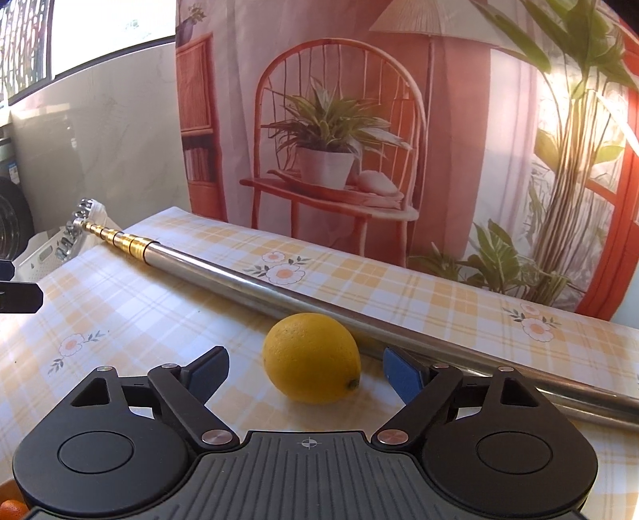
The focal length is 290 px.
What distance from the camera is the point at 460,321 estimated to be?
243 millimetres

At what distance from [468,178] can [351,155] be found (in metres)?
0.240

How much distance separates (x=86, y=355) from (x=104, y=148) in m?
1.160

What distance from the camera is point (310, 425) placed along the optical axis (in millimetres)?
167

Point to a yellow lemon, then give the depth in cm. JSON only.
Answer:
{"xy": [312, 357], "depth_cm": 15.9}

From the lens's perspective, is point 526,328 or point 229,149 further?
point 229,149

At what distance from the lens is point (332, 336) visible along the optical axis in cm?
16.6

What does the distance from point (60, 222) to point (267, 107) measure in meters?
1.123

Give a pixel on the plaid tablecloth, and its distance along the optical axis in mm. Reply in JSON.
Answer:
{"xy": [159, 316], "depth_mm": 251}

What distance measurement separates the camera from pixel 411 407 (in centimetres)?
6.9

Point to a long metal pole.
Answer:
(318, 310)

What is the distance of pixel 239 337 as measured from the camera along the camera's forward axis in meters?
0.232

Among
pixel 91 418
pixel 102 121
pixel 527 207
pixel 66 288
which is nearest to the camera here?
pixel 91 418

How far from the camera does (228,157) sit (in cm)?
75.0

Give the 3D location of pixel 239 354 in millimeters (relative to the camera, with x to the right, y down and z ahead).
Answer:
(-50, 56, 217)

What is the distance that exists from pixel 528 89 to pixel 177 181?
1.199m

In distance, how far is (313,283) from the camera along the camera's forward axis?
0.297 metres

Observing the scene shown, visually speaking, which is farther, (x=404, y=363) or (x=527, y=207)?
(x=527, y=207)

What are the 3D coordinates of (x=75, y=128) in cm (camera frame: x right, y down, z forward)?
(-96.7, -63.6, 85.7)

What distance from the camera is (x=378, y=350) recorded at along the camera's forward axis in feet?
0.659
